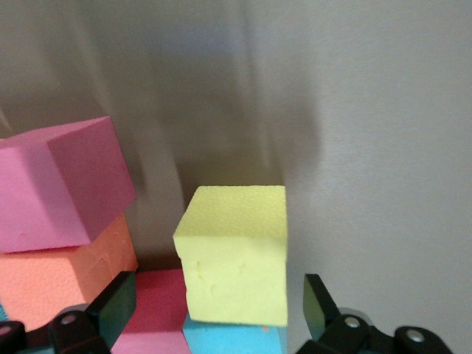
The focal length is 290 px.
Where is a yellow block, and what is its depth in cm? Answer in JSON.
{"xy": [234, 254], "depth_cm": 14.5}
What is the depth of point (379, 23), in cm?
14.9
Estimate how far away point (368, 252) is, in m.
0.207
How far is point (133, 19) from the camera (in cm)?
16.0
